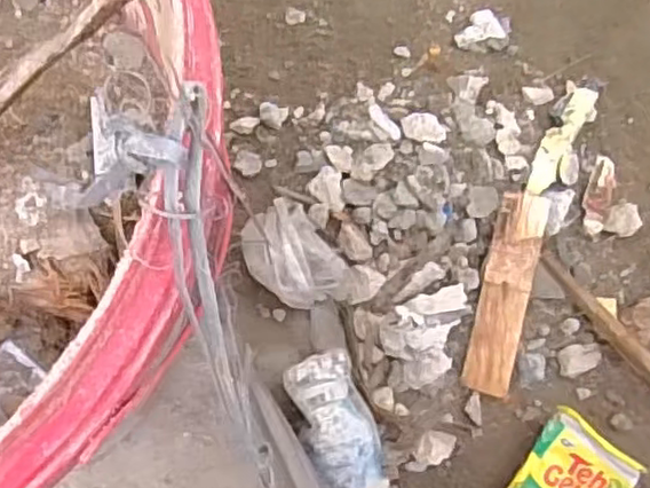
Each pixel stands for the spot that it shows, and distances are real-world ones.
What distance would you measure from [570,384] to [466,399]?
8.4cm

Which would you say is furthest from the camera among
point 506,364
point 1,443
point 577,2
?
point 577,2

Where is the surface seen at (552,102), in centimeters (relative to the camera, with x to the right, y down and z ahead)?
(17.9, -11.1, 59.7)

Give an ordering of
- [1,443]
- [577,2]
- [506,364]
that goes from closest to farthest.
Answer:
1. [1,443]
2. [506,364]
3. [577,2]

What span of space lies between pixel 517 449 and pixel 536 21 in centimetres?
35.0

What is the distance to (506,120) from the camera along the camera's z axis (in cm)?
57.9

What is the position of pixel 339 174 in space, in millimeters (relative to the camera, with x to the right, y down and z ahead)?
(11, -53, 573)

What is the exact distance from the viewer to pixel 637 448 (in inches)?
22.38

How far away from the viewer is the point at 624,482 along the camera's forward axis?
52.1 cm

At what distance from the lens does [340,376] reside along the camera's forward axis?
48.8 centimetres

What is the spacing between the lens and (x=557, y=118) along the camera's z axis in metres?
0.596

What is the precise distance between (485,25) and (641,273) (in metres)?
0.233

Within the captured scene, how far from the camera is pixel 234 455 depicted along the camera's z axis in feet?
1.779

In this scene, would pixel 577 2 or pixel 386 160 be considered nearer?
pixel 386 160

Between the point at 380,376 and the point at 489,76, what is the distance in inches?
9.76

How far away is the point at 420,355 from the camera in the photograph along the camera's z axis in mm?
533

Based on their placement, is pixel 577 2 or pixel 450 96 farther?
pixel 577 2

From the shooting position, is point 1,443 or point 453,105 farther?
point 453,105

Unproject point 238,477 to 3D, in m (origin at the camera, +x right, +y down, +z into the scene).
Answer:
(-0.063, 0.170, 0.539)

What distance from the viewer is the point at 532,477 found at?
52.9 centimetres

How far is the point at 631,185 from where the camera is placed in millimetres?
614

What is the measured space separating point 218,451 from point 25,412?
1.244ft

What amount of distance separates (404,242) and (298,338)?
0.107m
